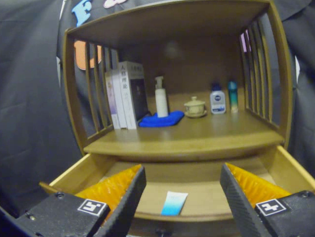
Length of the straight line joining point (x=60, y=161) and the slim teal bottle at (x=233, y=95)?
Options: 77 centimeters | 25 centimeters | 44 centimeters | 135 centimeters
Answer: 135 centimeters
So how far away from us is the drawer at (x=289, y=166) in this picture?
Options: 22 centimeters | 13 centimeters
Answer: 22 centimeters
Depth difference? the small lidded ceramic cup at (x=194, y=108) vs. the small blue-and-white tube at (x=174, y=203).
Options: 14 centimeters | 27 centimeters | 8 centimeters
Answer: 27 centimeters
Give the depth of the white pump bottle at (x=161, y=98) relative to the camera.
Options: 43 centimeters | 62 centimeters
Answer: 62 centimeters
